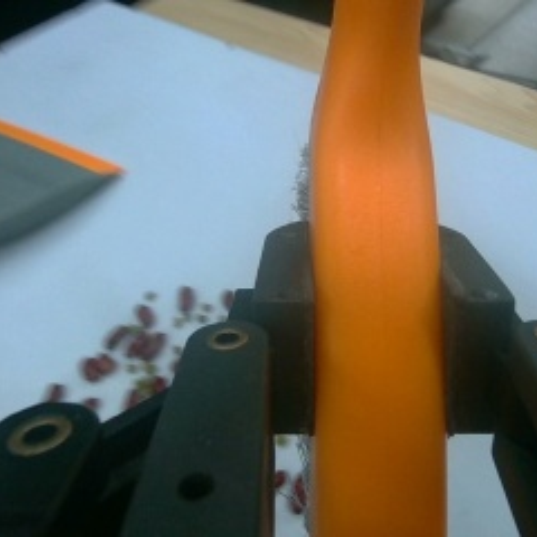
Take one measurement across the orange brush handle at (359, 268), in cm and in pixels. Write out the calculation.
Real size ≈ 2.2 cm
Endpoints: (314, 268), (437, 268)
Size in pixels = 437 − 314 = 123 px
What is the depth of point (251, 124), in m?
0.373
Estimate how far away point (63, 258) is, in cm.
30.0
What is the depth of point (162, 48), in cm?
45.6
